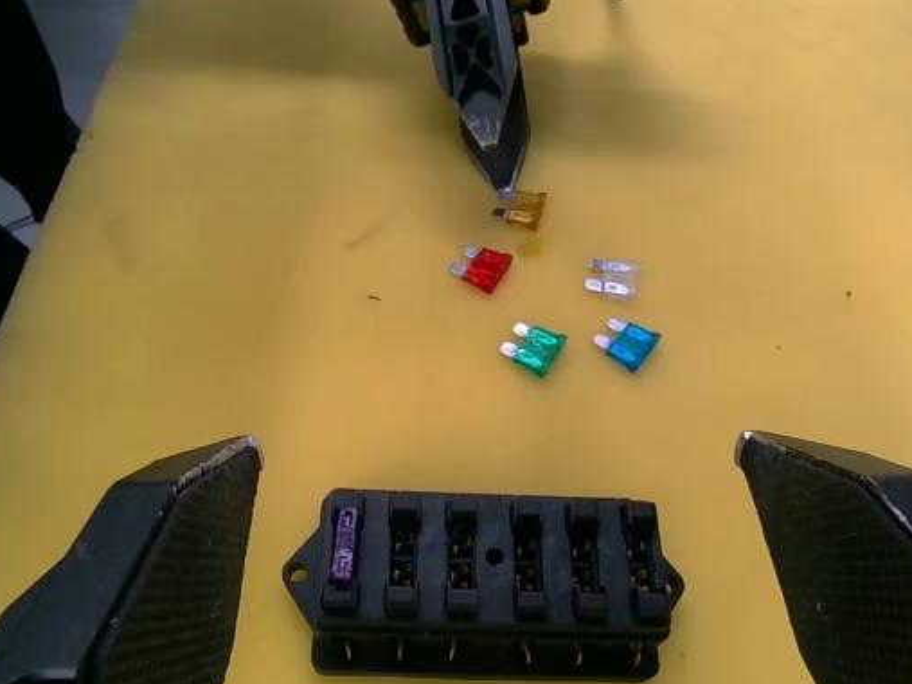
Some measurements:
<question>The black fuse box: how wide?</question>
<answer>0.047 m.</answer>
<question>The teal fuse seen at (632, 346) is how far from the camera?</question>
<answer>0.247 m.</answer>
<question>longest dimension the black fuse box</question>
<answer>0.110 m.</answer>
